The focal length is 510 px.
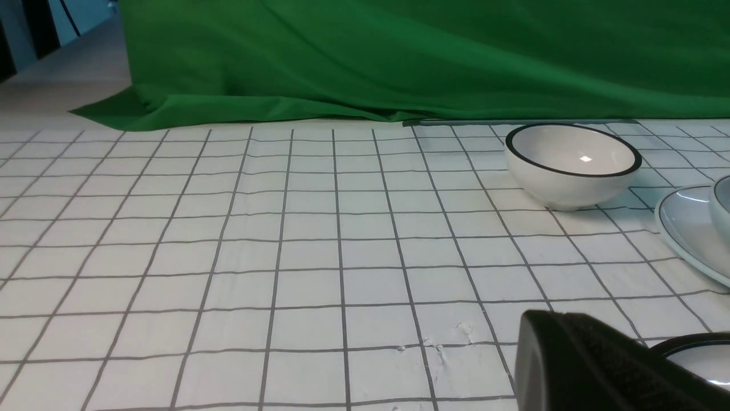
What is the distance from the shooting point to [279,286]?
366mm

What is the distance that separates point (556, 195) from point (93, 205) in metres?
0.399

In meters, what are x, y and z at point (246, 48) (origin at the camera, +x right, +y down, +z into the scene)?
(-0.135, -0.183, 0.580)

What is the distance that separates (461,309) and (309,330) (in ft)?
0.338

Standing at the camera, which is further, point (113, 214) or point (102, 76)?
point (102, 76)

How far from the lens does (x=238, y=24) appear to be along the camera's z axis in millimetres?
565

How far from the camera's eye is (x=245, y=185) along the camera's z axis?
491 millimetres

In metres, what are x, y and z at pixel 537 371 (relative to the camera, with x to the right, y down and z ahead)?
(0.033, 0.030, 0.098)

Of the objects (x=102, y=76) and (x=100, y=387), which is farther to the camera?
(x=102, y=76)

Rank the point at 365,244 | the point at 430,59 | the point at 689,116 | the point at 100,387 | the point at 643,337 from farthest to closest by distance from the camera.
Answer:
the point at 689,116 > the point at 430,59 > the point at 365,244 > the point at 643,337 > the point at 100,387

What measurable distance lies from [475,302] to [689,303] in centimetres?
14.8

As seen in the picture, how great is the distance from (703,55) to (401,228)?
0.473 m

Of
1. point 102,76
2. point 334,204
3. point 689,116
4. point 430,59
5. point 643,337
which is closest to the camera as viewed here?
point 643,337

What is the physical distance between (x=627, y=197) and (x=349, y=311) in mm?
302

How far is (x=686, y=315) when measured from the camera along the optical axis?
1.146 feet

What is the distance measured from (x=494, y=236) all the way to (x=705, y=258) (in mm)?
153

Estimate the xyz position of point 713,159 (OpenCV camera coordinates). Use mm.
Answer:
(376, -57, 560)

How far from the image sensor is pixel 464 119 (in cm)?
63.5

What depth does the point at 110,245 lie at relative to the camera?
40.5 centimetres

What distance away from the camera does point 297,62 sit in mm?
595

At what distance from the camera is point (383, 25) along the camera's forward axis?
1.906ft

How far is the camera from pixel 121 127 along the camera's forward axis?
1.958ft

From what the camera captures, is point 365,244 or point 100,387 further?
point 365,244
